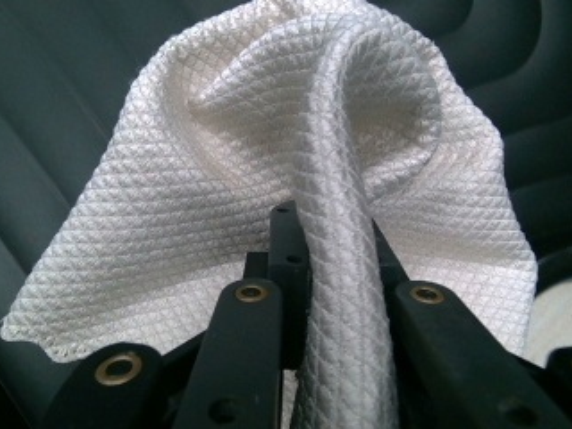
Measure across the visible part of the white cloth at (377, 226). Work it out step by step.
Physical size ≈ 16.8 cm
Edge pixels: (105, 153), (536, 269)
Size in pixels = √((536 − 105)² + (269 − 153)²) = 446 px
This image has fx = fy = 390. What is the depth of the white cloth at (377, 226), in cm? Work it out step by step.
Depth = focal length × physical size ÷ size in pixels = 390 × 16.8 ÷ 446 = 14.7 cm
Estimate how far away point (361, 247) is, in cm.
8.2
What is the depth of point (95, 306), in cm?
14.3
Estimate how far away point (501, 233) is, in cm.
14.9
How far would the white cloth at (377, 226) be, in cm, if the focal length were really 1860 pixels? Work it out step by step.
Depth = focal length × physical size ÷ size in pixels = 1860 × 16.8 ÷ 446 = 70.1 cm
